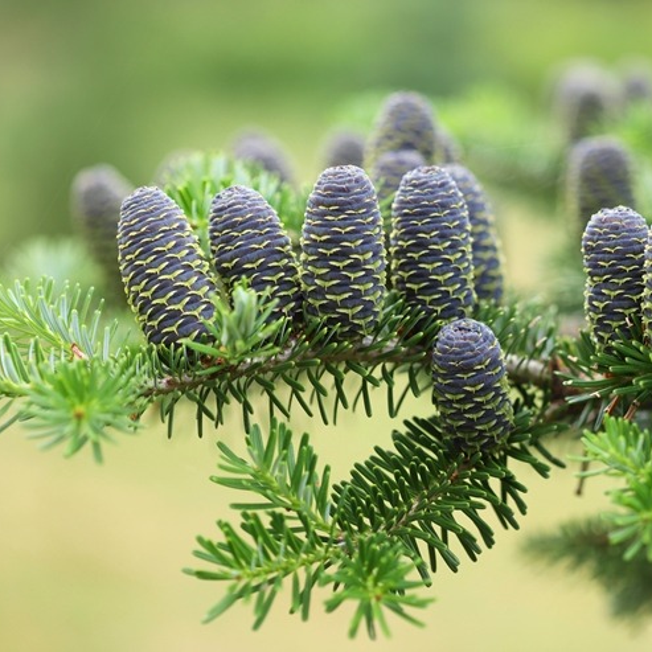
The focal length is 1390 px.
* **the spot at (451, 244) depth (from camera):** 18.1 inches
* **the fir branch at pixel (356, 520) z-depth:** 16.6 inches
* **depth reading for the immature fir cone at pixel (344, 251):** 17.3 inches
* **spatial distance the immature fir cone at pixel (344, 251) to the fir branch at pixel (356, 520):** 3.3 inches
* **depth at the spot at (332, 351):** 17.6 inches
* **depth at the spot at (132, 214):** 17.2 inches
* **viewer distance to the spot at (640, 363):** 16.8 inches
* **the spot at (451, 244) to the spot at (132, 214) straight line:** 4.1 inches
